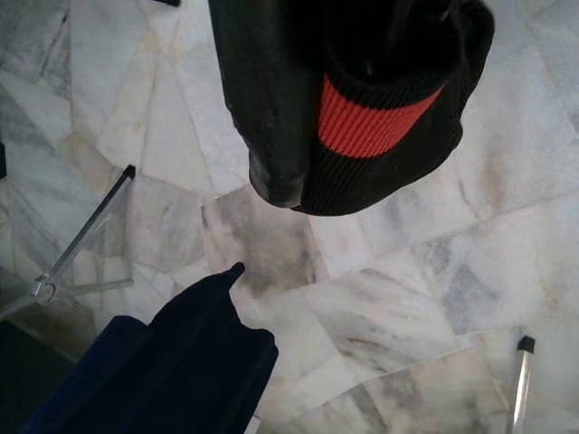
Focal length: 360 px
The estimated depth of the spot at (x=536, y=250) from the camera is 70 centimeters.
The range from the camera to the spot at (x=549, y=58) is 59 centimeters.
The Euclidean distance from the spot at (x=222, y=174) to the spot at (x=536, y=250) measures 70 centimeters.
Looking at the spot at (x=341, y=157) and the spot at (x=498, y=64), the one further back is the spot at (x=498, y=64).
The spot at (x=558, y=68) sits 59 centimeters from the camera.
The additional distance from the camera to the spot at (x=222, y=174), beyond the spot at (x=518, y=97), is 26 centimeters.
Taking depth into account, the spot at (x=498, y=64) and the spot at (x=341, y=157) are 70 centimeters apart.
